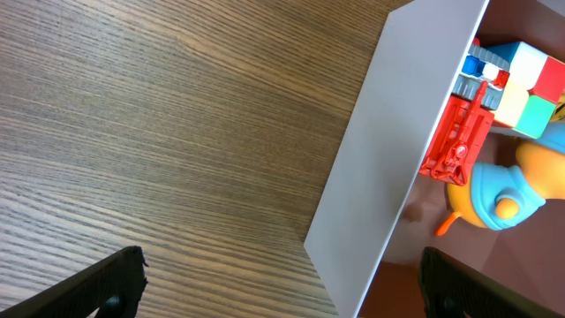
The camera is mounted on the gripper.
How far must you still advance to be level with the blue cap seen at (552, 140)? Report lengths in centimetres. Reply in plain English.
10.8 cm forward.
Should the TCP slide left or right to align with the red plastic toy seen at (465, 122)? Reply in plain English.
Looks like right.
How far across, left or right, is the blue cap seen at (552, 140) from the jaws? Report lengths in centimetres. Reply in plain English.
Roughly 18.2 cm right for the blue cap seen at (552, 140).
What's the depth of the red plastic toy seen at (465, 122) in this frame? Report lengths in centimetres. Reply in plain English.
The red plastic toy seen at (465, 122) sits about 15.5 cm away.
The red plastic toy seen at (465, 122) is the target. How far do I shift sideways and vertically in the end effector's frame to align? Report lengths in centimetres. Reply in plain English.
Aligning the claw with the red plastic toy seen at (465, 122) in the gripper frame takes 10.0 cm right and 2.2 cm up.
